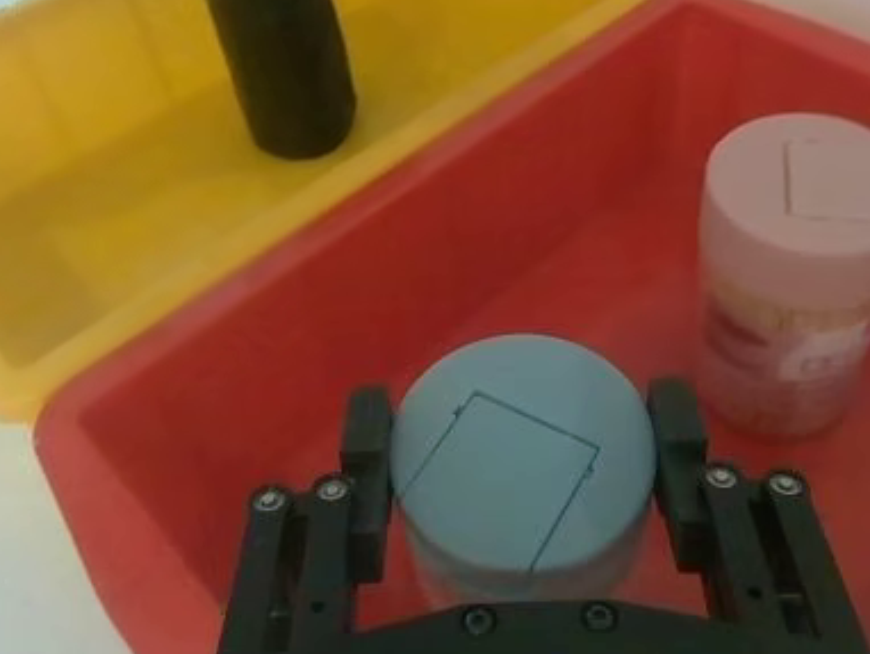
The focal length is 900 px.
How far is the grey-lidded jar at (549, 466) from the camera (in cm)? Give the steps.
Actual size ≈ 4.7 cm
Endpoints: (392, 466), (654, 466)
Size in pixels = 654 - 392 = 262 px
Depth = focal length × actual size / size in pixels = 900 × 4.7 / 262 = 16.1 cm
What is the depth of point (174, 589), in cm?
16.8
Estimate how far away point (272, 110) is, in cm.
33.7
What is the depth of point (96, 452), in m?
0.191
